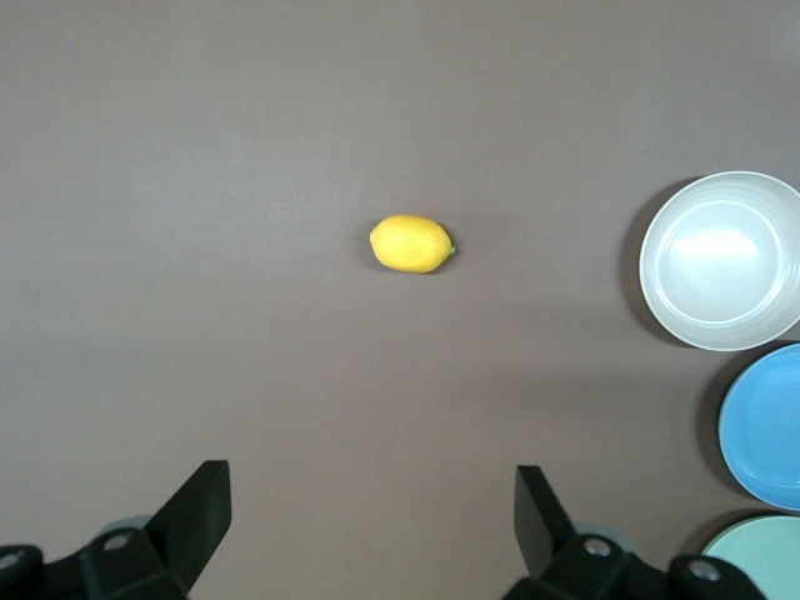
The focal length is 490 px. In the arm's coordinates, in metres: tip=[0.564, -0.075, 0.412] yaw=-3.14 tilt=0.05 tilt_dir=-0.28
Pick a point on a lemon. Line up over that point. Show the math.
Lemon: pixel (409, 243)
Where the gripper would land: (413, 331)
Offset right in the picture ≈ 0.000 m
Offset up in the picture ≈ 0.102 m
Picture right, in the arm's axes = (cos(yaw), sin(yaw)) = (cos(-3.14), sin(-3.14)) = (-1.000, -0.002)
Picture up, in the arm's axes = (-sin(yaw), cos(yaw)) = (0.002, -1.000)
Move = offset right × picture right + offset up × picture up = 0.000 × (-1.000, -0.002) + 0.102 × (0.002, -1.000) = (0.000, -0.102) m
New position = tip + move = (0.564, -0.075) + (0.000, -0.102) = (0.564, -0.177) m
Length of the move = √(0.000² + (-0.102)²) = 0.102 m
Lined up before moving (within 0.02 m)? 0.102 ≥ 0.02, so no
